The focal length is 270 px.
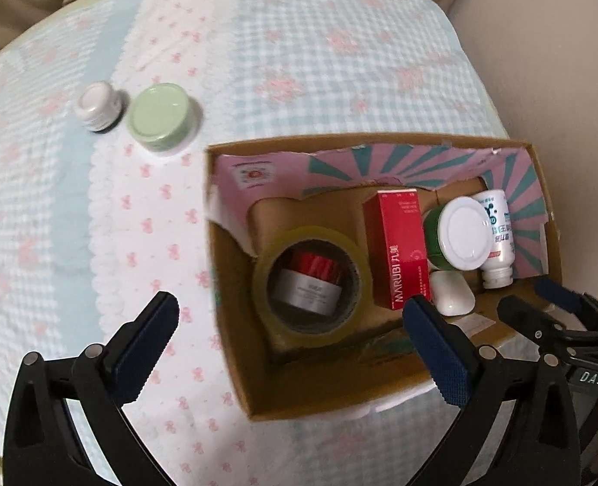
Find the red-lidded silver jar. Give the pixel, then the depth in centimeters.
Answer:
[309, 286], 19.2 centimeters

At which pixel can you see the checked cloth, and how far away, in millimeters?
[292,63], 268 millimeters

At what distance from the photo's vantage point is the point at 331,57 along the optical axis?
27.5 cm

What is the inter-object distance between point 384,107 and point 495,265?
22.2cm

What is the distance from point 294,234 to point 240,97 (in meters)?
0.172

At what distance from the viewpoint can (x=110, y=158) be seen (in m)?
0.234

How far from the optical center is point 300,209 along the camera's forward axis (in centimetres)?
24.8

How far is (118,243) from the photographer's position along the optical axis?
0.227 meters

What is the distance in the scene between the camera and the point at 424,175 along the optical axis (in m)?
0.228

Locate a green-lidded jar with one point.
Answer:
[161,117]

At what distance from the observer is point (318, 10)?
0.286 m

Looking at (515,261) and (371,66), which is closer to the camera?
(515,261)

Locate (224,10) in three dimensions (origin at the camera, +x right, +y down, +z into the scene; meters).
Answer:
(-0.109, -0.341, 0.268)

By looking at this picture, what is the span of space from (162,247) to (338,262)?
0.165 metres

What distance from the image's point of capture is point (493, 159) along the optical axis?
21.3cm

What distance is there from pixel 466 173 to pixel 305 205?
180 millimetres

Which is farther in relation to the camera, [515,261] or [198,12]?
[198,12]

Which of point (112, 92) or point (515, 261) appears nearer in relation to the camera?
point (112, 92)

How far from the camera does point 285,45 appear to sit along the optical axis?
0.270 m

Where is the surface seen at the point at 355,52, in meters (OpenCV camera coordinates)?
(0.077, -0.249, 0.280)
